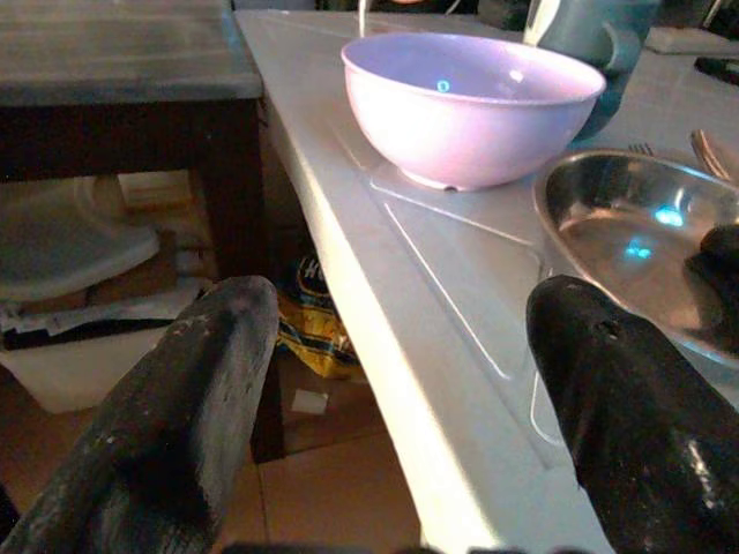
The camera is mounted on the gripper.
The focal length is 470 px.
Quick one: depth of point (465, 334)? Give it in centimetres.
~18.5 cm

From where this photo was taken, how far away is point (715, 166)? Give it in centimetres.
~30.0 cm

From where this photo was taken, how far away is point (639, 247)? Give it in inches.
~9.1 in

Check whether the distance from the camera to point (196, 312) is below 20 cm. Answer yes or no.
yes

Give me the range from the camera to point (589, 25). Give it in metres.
~0.278 m

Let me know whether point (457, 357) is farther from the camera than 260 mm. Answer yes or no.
no

